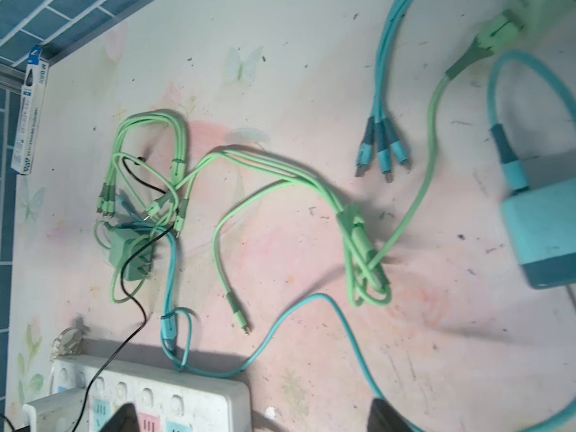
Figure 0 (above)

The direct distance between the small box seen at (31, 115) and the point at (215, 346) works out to 507 mm.
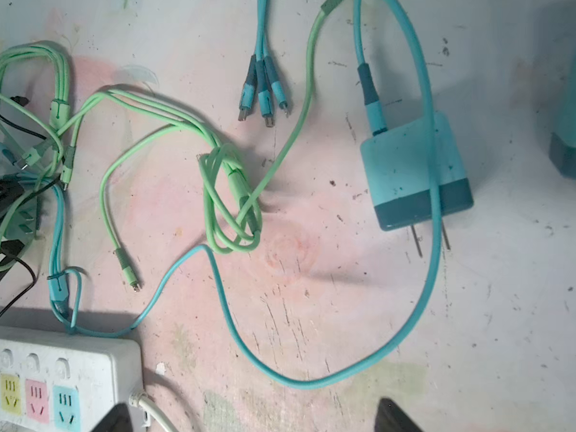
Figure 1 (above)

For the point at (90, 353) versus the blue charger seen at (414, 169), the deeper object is the point at (90, 353).
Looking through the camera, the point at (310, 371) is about 206 mm away.
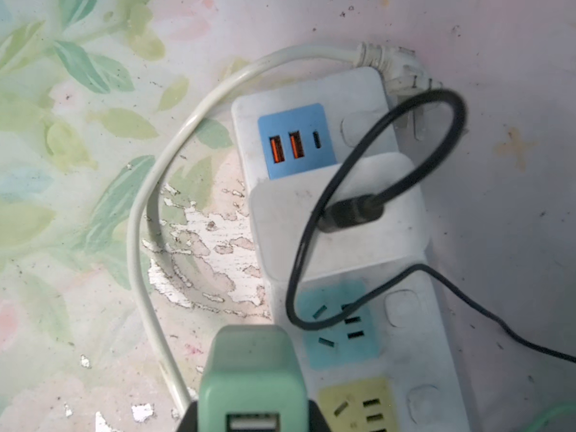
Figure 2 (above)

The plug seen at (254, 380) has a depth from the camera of 72 mm.
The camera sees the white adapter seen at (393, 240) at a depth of 106 mm.
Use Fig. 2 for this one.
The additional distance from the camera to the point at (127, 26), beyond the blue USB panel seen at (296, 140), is 30 mm.
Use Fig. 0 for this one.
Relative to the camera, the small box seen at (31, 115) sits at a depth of 509 mm.
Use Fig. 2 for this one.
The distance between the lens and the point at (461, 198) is 203 mm.
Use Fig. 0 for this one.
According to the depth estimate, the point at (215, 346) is 296 mm from the camera.
